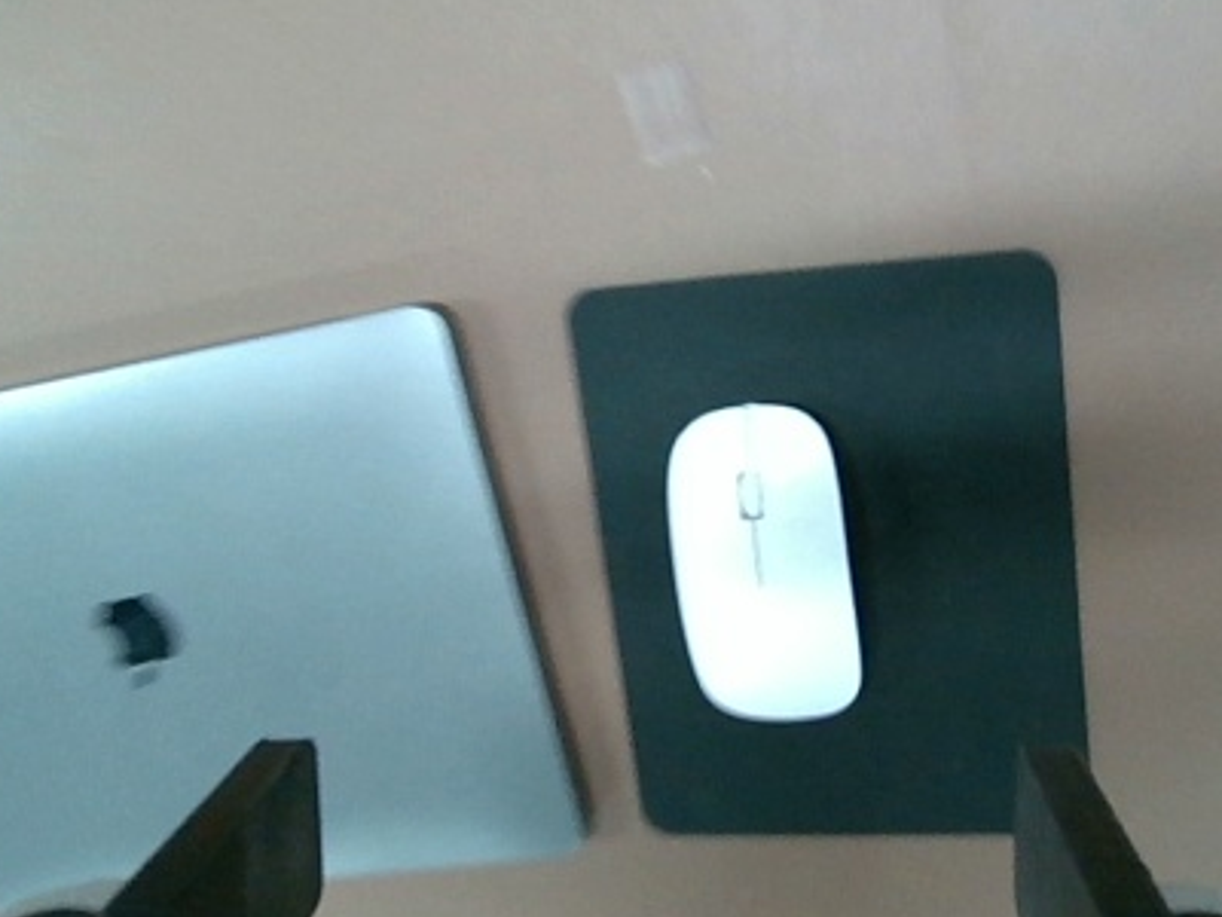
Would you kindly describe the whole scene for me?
A silver laptop with its lid shut lies on the left, partly out of view, on a light brownish surface. To its right, a white mouse rests on a dark mat with rounded corners. Two dark gripper fingers reach in from the bottom of the slightly blurry picture.

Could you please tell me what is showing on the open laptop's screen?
The laptop is actually closed, so its screen can't be seen.

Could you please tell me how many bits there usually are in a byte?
There are usually eight bits in a byte.

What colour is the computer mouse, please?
White

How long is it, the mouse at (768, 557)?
~0.114m

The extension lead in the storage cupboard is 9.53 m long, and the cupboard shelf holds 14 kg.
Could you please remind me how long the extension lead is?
The extension lead is 9.53 m long.

